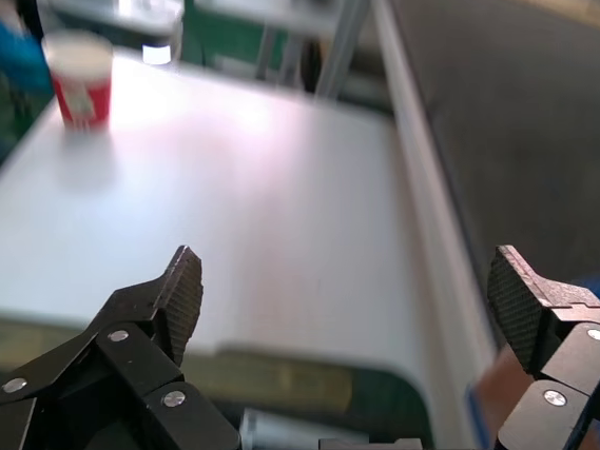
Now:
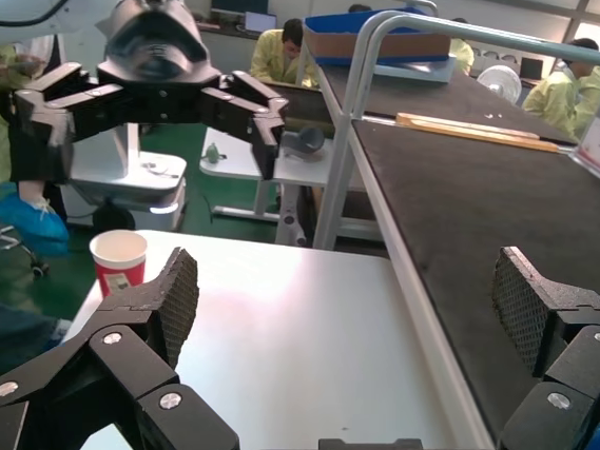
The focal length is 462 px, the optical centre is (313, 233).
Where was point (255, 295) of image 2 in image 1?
[238, 141]
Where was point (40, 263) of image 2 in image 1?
[21, 101]
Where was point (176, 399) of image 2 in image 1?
on the gripper
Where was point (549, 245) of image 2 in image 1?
[581, 116]
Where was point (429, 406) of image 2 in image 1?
[411, 276]
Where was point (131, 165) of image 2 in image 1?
out of view
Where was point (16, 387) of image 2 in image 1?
on the gripper
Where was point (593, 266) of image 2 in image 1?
out of view
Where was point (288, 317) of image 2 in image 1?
[272, 168]
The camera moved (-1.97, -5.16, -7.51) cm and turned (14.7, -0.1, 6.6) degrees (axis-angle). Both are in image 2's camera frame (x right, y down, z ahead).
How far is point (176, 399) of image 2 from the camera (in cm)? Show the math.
Match in image 1: it moves with the camera, so can't triangulate
Depth: about 8.1 cm
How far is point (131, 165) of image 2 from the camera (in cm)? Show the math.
Match in image 1: out of view, so can't triangulate
Depth: about 207.2 cm
